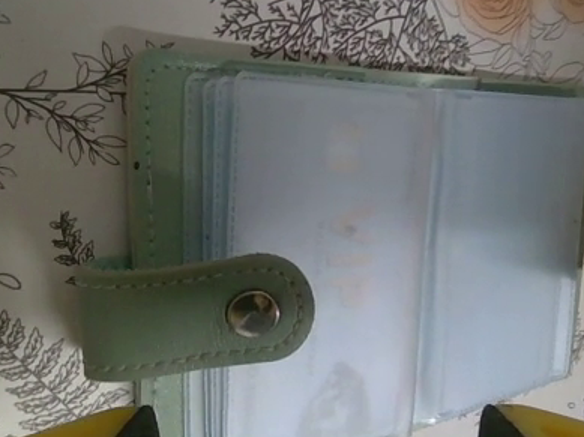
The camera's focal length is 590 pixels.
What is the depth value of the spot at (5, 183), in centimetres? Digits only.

10.9

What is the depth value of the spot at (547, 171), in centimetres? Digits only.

18.1

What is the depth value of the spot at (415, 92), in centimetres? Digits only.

14.6

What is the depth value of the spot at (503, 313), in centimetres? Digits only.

18.0

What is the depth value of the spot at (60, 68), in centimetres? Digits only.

11.1

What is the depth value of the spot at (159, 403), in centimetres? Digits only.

12.8

